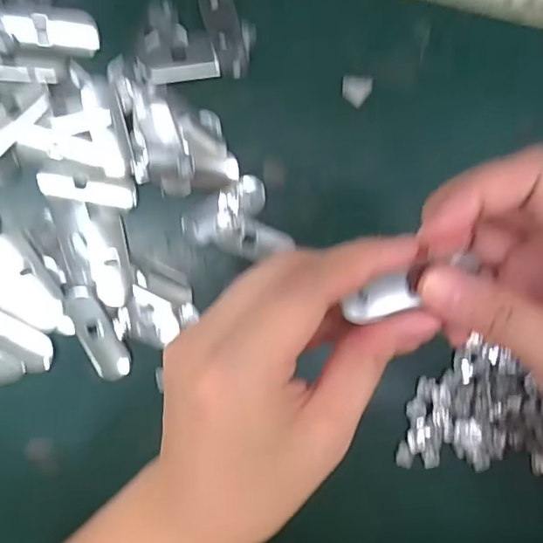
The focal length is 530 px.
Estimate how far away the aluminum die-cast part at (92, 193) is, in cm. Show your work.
Edge pixels: (37, 182), (137, 199)
Physical size ≈ 5.5 cm
Size in the image = √((137 − 37)² + (199 − 182)²) = 101 px
Distance from the camera = focal length × physical size / size in the image = 530 × 5.5 / 101 = 28.9 cm
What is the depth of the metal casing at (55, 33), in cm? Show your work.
Edge pixels: (0, 25), (98, 34)
Physical size ≈ 5.4 cm
Size in the image = √((98 − 0)² + (34 − 25)²) = 98 px
Distance from the camera = focal length × physical size / size in the image = 530 × 5.4 / 98 = 29.2 cm
